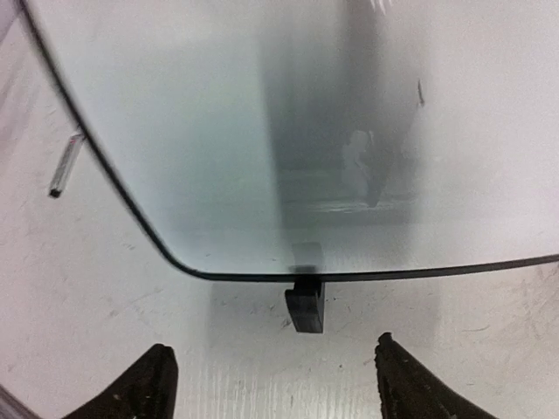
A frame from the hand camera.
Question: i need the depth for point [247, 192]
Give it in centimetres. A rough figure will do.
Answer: Approximately 10 centimetres.

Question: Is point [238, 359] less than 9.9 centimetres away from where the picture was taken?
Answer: No.

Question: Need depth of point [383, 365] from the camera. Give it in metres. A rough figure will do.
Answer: Approximately 0.09 metres.

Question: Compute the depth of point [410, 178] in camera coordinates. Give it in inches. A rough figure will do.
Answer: Approximately 3 inches.

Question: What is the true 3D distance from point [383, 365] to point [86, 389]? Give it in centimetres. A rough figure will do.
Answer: Approximately 22 centimetres.

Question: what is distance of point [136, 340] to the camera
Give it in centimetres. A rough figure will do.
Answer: Approximately 17 centimetres.

